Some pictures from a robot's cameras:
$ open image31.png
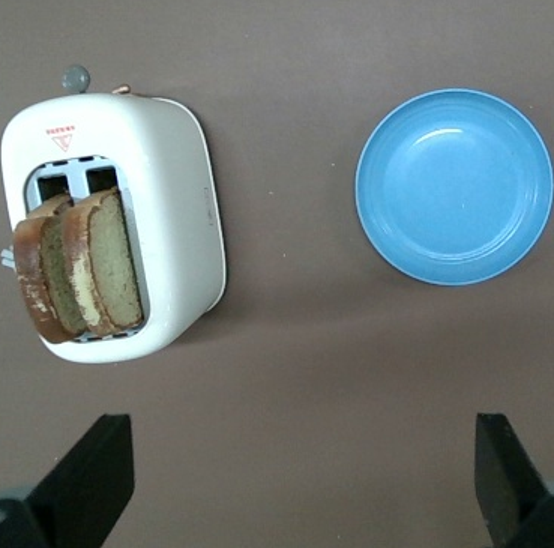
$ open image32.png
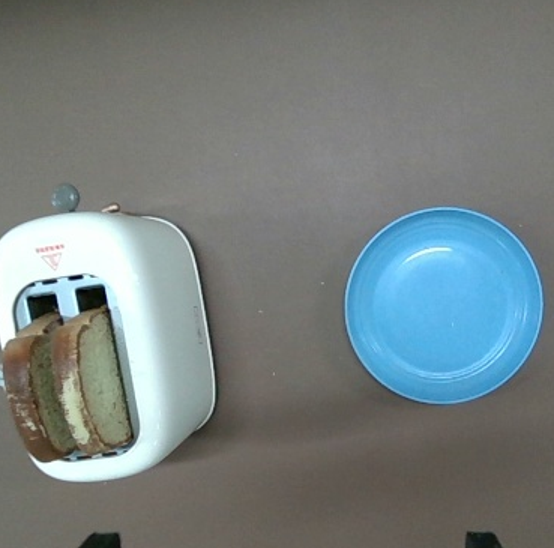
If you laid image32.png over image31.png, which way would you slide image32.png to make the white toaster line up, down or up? Up.
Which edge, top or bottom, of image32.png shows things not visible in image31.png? Top.
